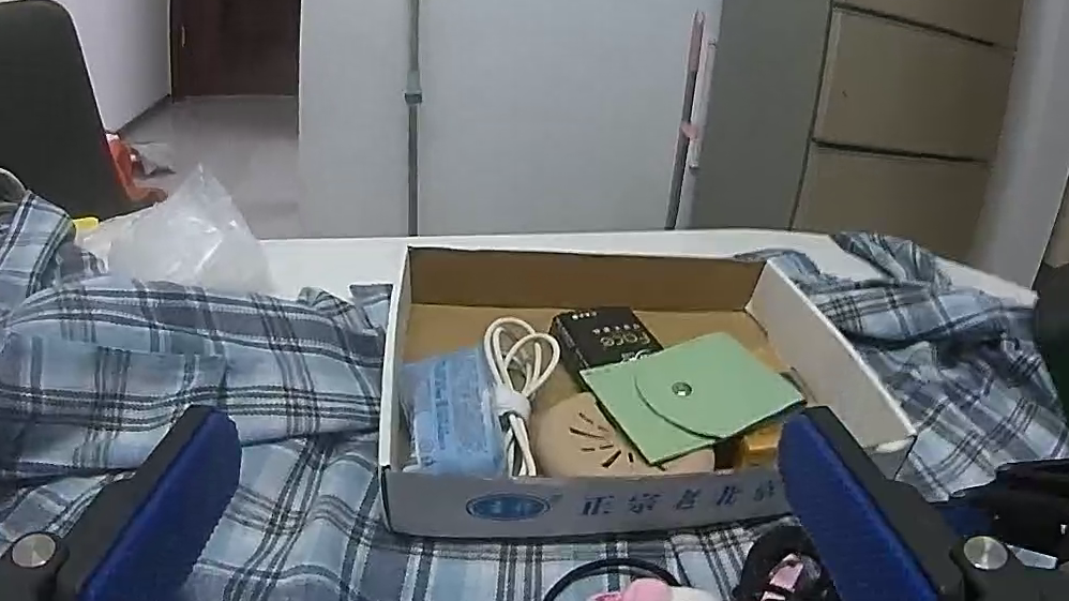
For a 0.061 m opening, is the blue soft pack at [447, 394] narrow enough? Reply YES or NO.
YES.

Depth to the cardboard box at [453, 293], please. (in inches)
The cardboard box at [453, 293] sits about 15.6 in away.

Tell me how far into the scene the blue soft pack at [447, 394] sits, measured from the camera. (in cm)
26.8 cm or so.

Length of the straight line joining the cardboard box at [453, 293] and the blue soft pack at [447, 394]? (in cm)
I get 13.1 cm.

